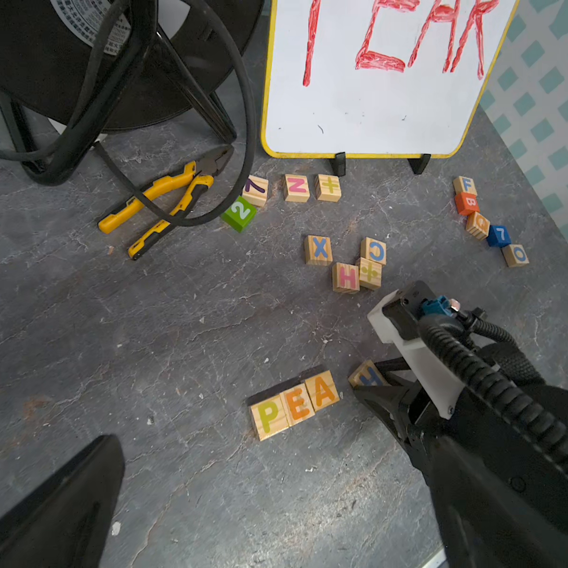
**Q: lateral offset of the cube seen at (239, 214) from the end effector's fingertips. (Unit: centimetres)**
Left: 3.8 centimetres.

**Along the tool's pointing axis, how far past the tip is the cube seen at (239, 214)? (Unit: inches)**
11.2 inches.

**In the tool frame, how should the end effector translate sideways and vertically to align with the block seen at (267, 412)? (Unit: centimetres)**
Left: 0.5 centimetres; down: 15.0 centimetres.

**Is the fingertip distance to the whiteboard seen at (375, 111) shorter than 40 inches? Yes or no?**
Yes.

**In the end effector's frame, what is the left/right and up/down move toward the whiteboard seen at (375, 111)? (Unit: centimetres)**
Right: 13.2 centimetres; up: 8.0 centimetres.

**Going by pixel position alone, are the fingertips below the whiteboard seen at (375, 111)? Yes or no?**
Yes.

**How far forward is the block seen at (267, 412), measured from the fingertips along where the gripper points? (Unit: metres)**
0.145 metres.

